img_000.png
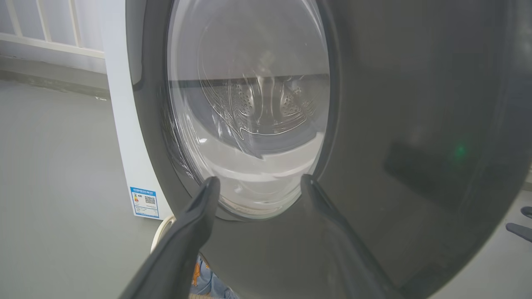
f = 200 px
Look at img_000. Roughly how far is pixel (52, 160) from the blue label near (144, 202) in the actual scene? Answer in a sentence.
In the real scene, pixel (52, 160) and the blue label near (144, 202) are separated by 46.9 centimetres, point to point.

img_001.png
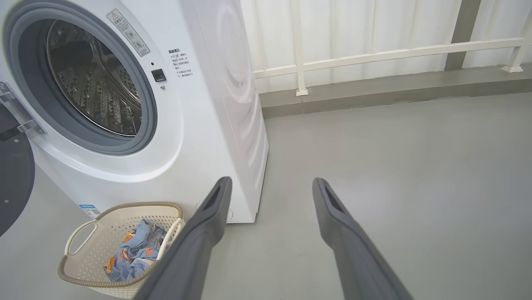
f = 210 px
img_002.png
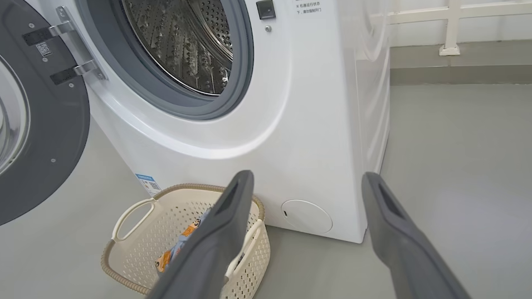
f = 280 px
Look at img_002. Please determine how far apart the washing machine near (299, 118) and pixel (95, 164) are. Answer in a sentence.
Going straight from the washing machine near (299, 118) to pixel (95, 164) covers 101.2 centimetres.

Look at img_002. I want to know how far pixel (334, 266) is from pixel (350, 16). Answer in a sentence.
The segment joining pixel (334, 266) and pixel (350, 16) has a length of 43.9 centimetres.

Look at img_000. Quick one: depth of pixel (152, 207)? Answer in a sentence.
The camera sees pixel (152, 207) at a depth of 55.1 centimetres.

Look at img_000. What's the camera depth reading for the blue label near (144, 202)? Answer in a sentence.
The range from the camera to the blue label near (144, 202) is 54.3 centimetres.

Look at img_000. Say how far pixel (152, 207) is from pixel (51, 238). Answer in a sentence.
A string stretched from pixel (152, 207) to pixel (51, 238) would measure 24.7 centimetres.

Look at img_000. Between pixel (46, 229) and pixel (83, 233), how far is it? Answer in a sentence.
As the crow flies, pixel (83, 233) to pixel (46, 229) is 9.2 centimetres.

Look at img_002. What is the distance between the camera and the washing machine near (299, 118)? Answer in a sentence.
Relative to the camera, the washing machine near (299, 118) sits at a depth of 38.9 centimetres.

